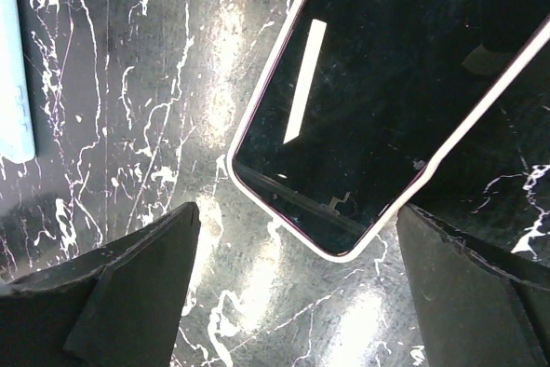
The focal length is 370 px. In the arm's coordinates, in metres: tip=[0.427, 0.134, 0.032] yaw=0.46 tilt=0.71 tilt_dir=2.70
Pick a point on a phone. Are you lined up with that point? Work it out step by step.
Phone: at (408, 31)
Going straight down, the gripper lands at: (310, 198)
Error right in the picture ≈ 0.037 m
Error up in the picture ≈ 0.069 m
Picture right, in the arm's axes = (cos(yaw), sin(yaw)) = (cos(0.46), sin(0.46)) = (0.896, 0.444)
Picture up, in the arm's axes = (-sin(yaw), cos(yaw)) = (-0.444, 0.896)
Move = error right × picture right + error up × picture up = 0.037 × (0.896, 0.444) + 0.069 × (-0.444, 0.896) = (0.003, 0.078) m
New position = tip + move = (0.427, 0.134) + (0.003, 0.078) = (0.430, 0.212) m
Distance to move = √(0.003² + 0.078²) = 0.078 m
Lined up (within 0.02 m)? 0.078 ≥ 0.02, so no
